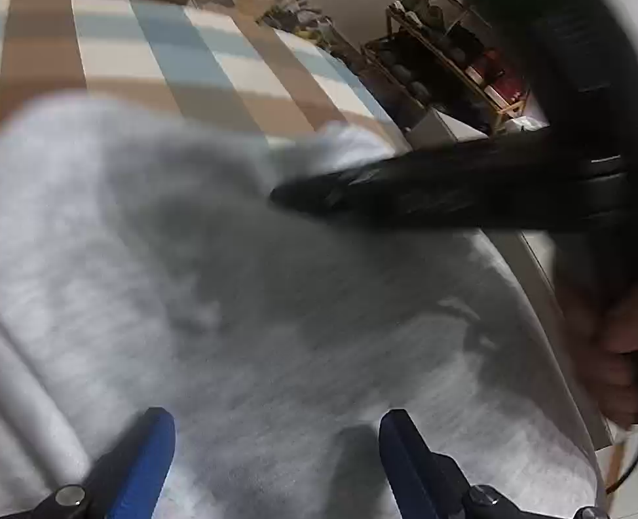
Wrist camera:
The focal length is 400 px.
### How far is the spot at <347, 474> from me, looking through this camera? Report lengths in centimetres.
about 11.9 cm

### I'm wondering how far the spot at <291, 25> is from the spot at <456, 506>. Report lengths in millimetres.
about 1928 mm

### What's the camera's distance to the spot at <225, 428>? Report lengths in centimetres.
about 12.2 cm

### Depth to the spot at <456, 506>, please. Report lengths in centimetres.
about 7.8 cm

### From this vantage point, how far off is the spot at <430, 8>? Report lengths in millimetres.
about 1417 mm

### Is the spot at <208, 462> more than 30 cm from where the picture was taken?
nope

